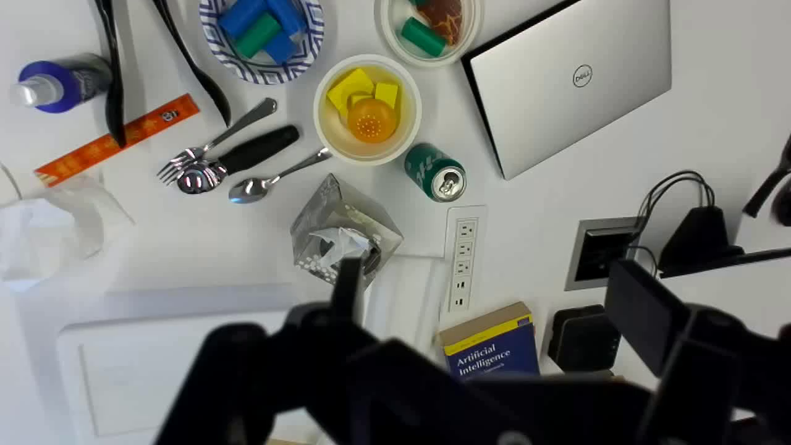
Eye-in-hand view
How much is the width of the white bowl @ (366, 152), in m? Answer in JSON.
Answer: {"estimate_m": 0.153}
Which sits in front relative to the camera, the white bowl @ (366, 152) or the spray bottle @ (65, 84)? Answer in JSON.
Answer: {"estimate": "spray bottle"}
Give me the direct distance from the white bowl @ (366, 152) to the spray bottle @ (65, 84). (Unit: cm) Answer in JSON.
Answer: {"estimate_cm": 36.1}
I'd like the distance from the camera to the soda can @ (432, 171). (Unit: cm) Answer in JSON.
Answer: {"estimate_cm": 63.6}
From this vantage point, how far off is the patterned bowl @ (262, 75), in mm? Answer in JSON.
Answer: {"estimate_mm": 598}
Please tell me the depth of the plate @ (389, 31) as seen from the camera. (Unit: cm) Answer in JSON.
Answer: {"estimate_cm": 64.0}
